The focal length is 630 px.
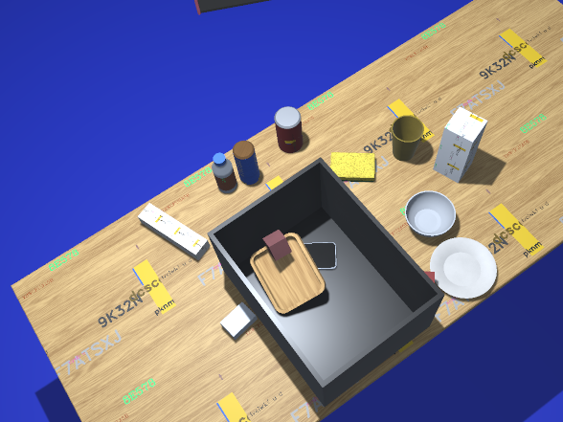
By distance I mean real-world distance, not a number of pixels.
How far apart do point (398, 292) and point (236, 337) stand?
38.6 centimetres

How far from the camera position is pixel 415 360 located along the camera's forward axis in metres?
2.063

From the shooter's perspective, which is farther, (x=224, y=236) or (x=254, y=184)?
(x=254, y=184)

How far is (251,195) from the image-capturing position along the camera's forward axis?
160.7 centimetres

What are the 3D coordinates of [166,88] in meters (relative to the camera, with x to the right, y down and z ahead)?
(-0.481, -0.510, 2.643)

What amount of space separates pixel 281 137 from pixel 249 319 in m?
0.467

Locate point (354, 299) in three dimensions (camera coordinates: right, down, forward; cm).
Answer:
(17.0, 20.7, 146.0)

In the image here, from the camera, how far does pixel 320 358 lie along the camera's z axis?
1405mm

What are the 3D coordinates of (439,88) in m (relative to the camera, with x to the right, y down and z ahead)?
(0.425, -0.331, 1.709)

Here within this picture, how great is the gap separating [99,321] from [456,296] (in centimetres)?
83.5

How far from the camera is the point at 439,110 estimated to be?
5.503 feet

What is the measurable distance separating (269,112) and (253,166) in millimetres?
1042

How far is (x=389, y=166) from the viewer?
161.4cm

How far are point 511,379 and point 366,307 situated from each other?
33.31 inches

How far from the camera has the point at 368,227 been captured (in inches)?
53.35

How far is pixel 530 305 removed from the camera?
6.937 feet

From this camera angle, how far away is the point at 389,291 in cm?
146.3

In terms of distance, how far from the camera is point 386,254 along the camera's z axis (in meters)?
1.355

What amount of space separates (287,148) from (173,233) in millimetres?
365
